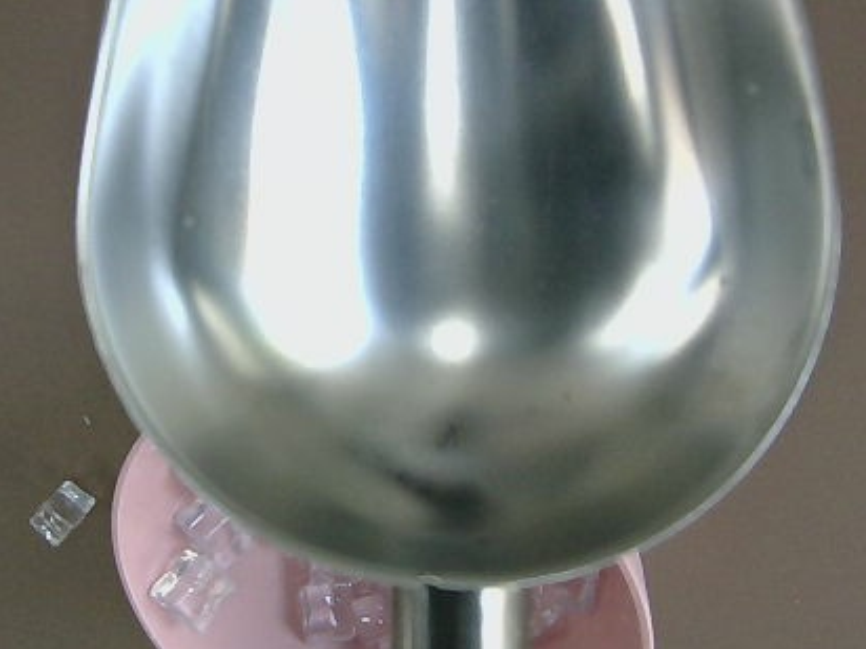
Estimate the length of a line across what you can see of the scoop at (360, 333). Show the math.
True size ≈ 10.7 cm
Endpoints: (95, 333), (820, 333)
Size in the image = 820 − 95 = 725 px
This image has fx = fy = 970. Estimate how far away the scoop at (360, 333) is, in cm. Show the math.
Distance from the camera = focal length × true size / size in the image = 970 × 10.7 / 725 = 14.3 cm
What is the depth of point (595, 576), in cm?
37.2
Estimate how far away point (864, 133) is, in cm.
30.5
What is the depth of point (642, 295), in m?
0.14
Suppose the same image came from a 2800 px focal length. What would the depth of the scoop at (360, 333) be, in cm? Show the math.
Distance from the camera = focal length × true size / size in the image = 2800 × 10.7 / 725 = 41.3 cm
